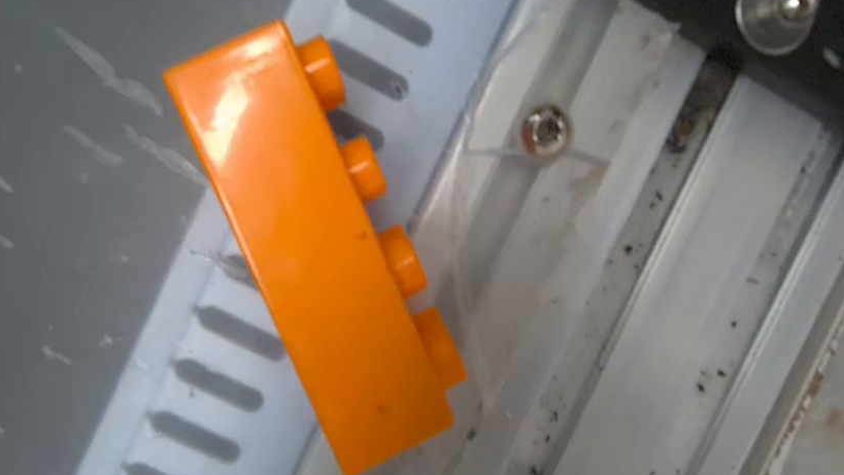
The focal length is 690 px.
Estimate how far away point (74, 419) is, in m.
0.140
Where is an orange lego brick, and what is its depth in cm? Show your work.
Location: (340, 275)
Edge pixels: (236, 40), (418, 444)
Size in pixels = √((418 - 236)² + (444 - 40)²) = 443 px
Physical size ≈ 6.4 cm
Depth = focal length × physical size / size in pixels = 690 × 6.4 / 443 = 10.0 cm
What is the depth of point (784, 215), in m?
0.154
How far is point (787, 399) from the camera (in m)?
0.158
